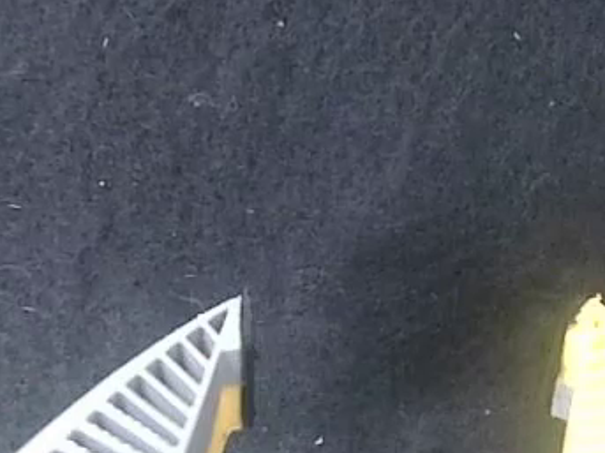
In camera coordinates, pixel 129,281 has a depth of 6 in.
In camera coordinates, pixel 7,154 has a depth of 6 in.
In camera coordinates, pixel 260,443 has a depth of 6 in.
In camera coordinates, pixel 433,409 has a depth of 6 in.
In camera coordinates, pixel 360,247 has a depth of 6 in.
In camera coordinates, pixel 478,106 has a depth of 5 in.
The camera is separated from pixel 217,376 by 4 in.
